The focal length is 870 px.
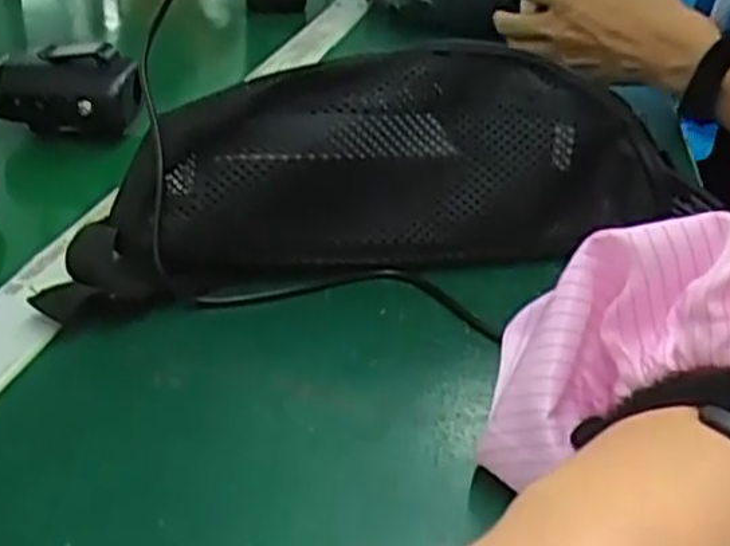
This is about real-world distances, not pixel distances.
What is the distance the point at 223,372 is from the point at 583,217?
0.679 ft

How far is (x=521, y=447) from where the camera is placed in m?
0.280

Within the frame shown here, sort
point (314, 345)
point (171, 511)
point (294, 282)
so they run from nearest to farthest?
point (171, 511), point (314, 345), point (294, 282)

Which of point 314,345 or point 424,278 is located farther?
point 424,278

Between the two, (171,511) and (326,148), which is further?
(326,148)

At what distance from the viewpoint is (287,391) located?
33.8cm

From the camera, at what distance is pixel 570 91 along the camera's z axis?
1.406 ft

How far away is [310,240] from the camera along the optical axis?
41.0cm

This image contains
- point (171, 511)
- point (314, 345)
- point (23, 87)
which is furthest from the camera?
point (23, 87)

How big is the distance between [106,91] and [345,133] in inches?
8.47

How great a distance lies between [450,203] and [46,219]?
0.290m

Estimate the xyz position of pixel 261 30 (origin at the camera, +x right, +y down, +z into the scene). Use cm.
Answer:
(-11.3, -26.4, 94.5)

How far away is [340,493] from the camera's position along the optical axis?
28.9cm

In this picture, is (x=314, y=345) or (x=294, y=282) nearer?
(x=314, y=345)

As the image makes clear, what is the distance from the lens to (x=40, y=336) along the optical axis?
13.73 inches

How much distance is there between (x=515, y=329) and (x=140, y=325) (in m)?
0.156

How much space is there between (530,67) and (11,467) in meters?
0.289

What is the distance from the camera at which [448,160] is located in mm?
423

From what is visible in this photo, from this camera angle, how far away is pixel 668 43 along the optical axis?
0.641 metres

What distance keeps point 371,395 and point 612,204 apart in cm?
18.5

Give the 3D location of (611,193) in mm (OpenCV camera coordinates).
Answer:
(127, -41, 447)

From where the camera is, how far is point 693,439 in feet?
0.751

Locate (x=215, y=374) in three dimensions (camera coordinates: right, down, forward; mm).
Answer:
(-59, 40, 341)
